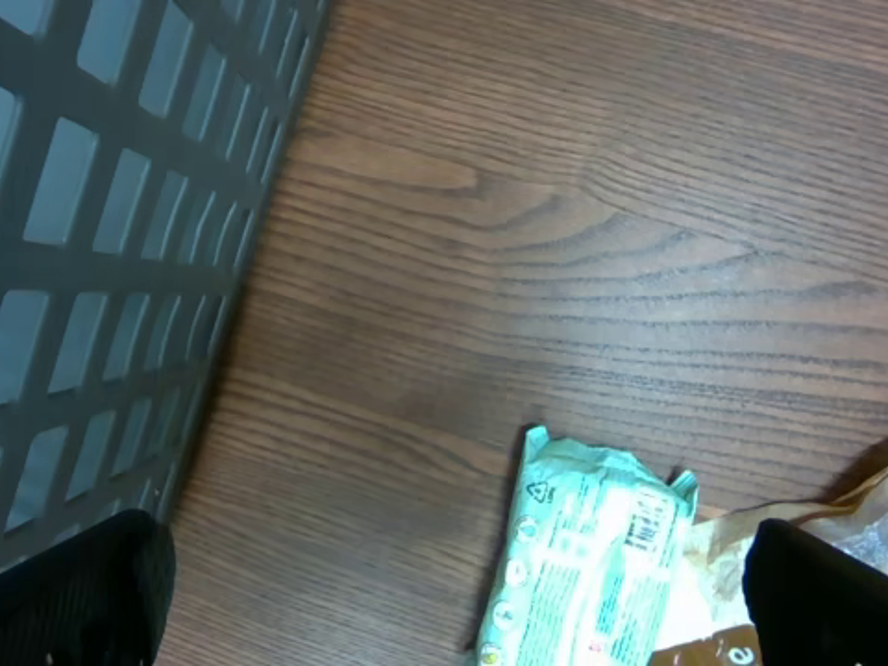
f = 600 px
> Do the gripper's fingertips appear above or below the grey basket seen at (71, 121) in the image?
In the image, the gripper's fingertips are below the grey basket seen at (71, 121).
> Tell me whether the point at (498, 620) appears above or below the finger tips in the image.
The point at (498, 620) appears below the finger tips in the image.
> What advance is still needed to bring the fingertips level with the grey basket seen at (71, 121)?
56 millimetres ahead.
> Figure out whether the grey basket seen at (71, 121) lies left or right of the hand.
I'd say left.
